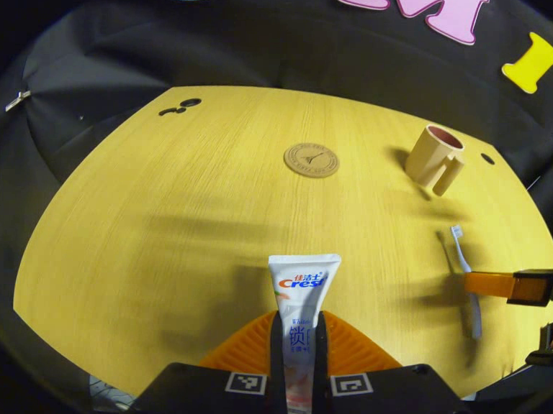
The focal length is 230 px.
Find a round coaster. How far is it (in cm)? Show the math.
Location: (311, 159)
Edges: (284, 160), (338, 160)
Size in pixels = 338 - 284 = 54 px
Physical size: about 8.7 cm
Distance = focal length * physical size / size in pixels = 230 * 8.7 / 54 = 37.1 cm
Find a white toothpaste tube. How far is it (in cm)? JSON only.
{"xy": [301, 272], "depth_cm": 13.1}
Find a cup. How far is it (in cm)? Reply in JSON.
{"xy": [433, 163], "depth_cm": 31.5}
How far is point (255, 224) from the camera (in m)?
0.259
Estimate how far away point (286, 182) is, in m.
0.312
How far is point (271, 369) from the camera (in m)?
0.075
